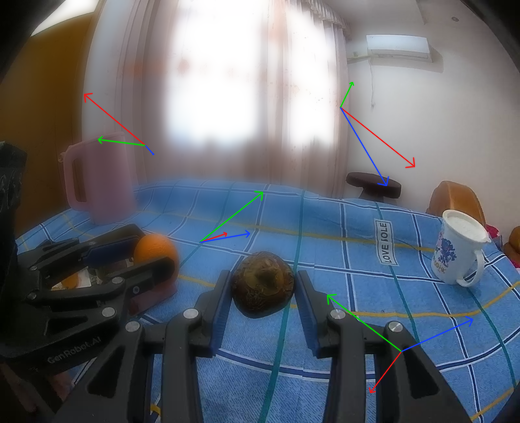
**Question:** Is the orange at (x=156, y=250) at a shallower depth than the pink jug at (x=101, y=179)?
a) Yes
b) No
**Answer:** a) Yes

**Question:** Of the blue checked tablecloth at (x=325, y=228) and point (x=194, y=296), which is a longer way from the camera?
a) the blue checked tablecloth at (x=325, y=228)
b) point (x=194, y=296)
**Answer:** a) the blue checked tablecloth at (x=325, y=228)

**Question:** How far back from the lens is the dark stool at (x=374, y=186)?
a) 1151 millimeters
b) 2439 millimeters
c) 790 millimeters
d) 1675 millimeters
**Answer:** d) 1675 millimeters

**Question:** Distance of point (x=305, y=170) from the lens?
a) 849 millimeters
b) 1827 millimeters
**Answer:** b) 1827 millimeters

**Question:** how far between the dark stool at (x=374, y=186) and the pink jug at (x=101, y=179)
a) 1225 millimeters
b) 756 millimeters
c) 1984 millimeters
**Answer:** c) 1984 millimeters

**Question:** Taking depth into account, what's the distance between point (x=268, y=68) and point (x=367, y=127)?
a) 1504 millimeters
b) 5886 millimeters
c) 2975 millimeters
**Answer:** a) 1504 millimeters

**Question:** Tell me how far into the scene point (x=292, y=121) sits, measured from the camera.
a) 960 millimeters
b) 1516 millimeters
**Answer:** b) 1516 millimeters

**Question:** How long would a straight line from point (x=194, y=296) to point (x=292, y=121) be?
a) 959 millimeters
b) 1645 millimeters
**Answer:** b) 1645 millimeters

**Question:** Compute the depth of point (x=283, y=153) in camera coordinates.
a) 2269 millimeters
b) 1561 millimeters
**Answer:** b) 1561 millimeters

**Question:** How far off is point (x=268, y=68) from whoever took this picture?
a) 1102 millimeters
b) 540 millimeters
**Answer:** a) 1102 millimeters

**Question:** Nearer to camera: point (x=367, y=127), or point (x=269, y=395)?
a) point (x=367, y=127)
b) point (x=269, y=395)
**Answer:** b) point (x=269, y=395)

